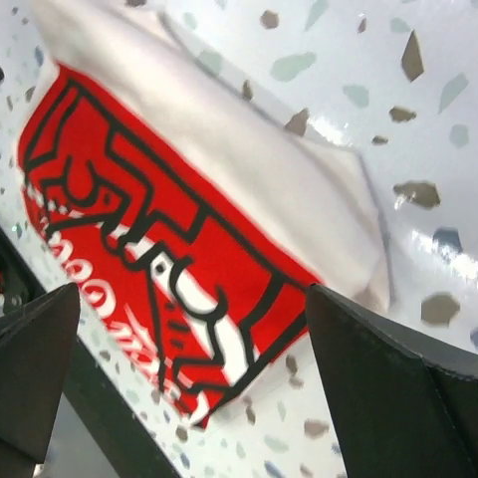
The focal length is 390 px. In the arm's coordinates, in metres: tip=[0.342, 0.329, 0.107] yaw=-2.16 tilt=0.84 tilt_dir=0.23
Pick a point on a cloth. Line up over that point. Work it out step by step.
Cloth: at (192, 218)
Spot straight below the gripper: (274, 247)
Error right in the image ≈ -0.052 m
Error up in the image ≈ 0.006 m
Image right, in the arm's axes = (cos(yaw), sin(yaw)) = (cos(-2.16), sin(-2.16)) = (-0.556, -0.831)
Image up, in the arm's axes = (-sin(yaw), cos(yaw)) = (0.831, -0.556)
Move = error right × image right + error up × image up = -0.052 × (-0.556, -0.831) + 0.006 × (0.831, -0.556) = (0.034, 0.040) m
Target = tip + move = (0.342, 0.329) + (0.034, 0.040) = (0.376, 0.369) m
Distance to move = √(0.034² + 0.040²) = 0.052 m
Lined up before the move (within 0.02 m)? 0.052 ≥ 0.02, so no
